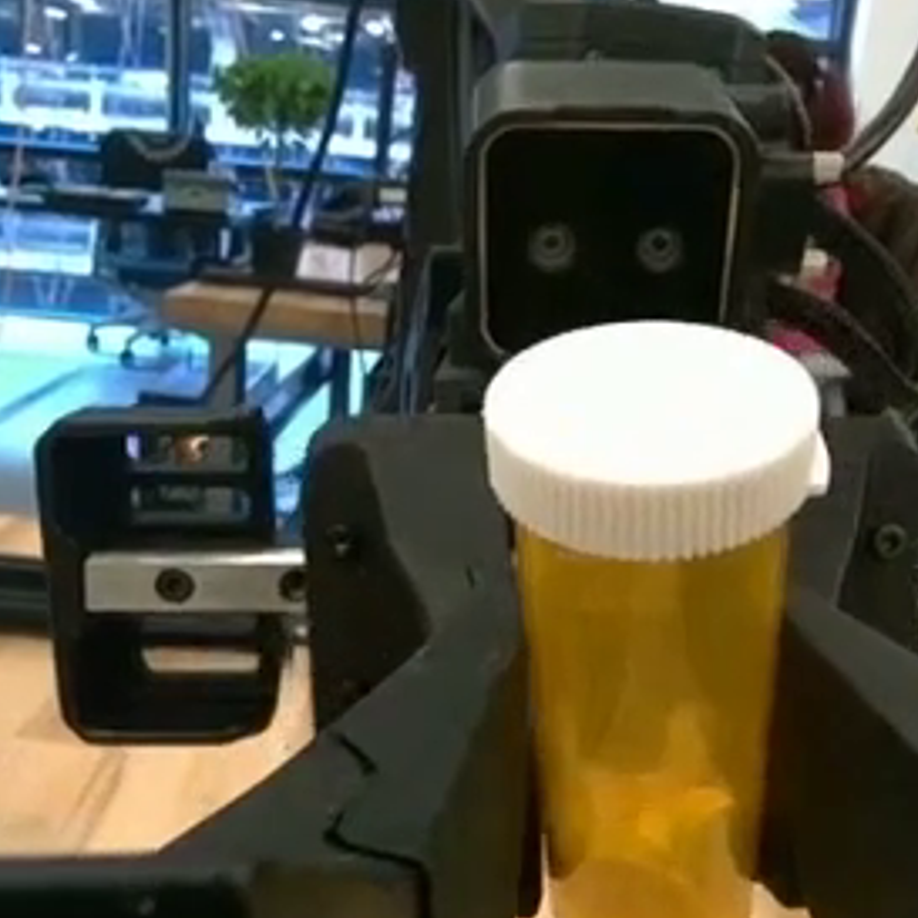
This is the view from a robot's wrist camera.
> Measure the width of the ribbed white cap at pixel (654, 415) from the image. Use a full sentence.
The breadth of the ribbed white cap at pixel (654, 415) is about 2.5 centimetres.
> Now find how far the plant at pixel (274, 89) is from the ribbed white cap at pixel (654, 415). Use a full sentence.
The plant at pixel (274, 89) lies at a distance from the ribbed white cap at pixel (654, 415) of about 241.4 centimetres.
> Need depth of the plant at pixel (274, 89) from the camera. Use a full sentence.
Seen from the camera, the plant at pixel (274, 89) lies at a depth of 229.7 centimetres.
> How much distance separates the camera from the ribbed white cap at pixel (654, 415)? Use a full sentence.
Measured from the camera, the ribbed white cap at pixel (654, 415) is 8.4 centimetres away.
